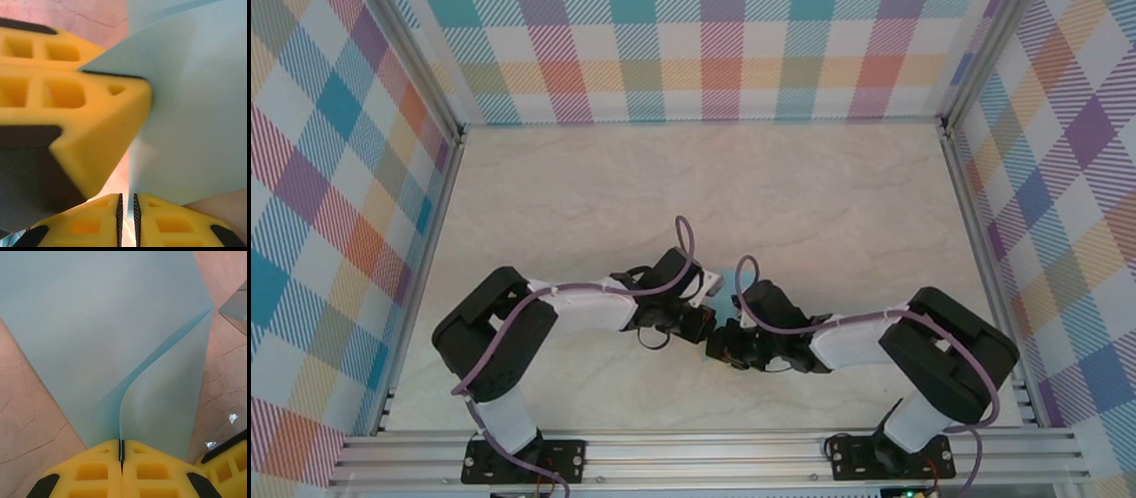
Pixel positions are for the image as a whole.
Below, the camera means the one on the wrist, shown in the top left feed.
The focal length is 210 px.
> In the image seen by the wrist camera, must the arm shift upward or downward to aim at the paper plane @ (211, 104)? Reply in plain English.
Needs to go up.
> How far left or right of the fingertips is the paper plane @ (211, 104)? Reply in plain English.
2.4 cm right, more or less.
